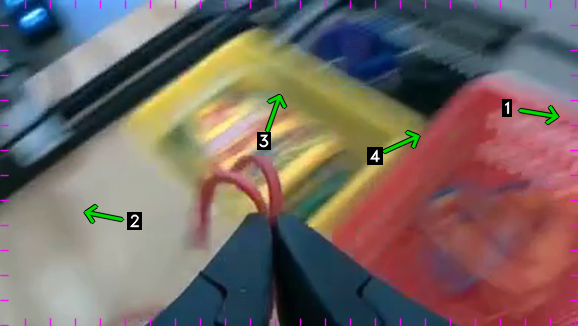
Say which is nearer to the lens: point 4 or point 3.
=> Point 4
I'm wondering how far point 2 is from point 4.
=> Approx. 0.388m
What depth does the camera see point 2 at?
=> Approx. 0.521m
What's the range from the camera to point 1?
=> Approx. 0.280m
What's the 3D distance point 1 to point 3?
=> Approx. 0.171m
